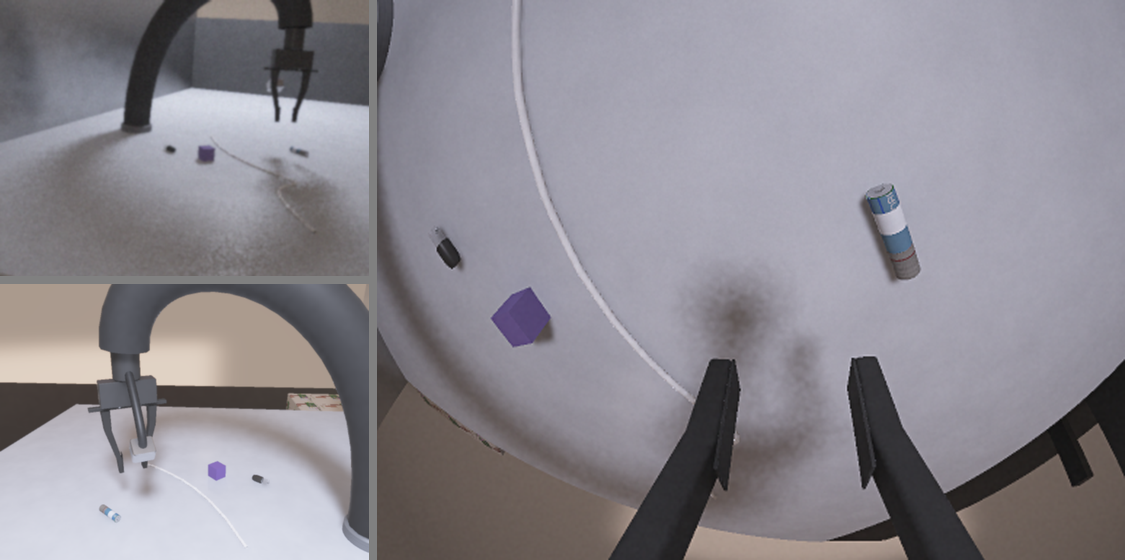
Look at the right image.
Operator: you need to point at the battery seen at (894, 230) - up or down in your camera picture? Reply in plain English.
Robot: It has to go up to point at the battery seen at (894, 230).
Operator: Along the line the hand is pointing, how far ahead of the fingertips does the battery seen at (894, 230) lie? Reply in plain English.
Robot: Roughly 67 mm.
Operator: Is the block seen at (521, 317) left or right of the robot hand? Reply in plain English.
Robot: The answer is left.
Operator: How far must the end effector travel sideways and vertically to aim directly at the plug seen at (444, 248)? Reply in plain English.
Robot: Just 268 mm left and 21 mm up.
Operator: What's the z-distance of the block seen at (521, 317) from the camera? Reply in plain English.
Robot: The block seen at (521, 317) sits about 173 mm away.
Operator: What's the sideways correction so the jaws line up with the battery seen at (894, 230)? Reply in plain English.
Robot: About 48 mm right, I think.
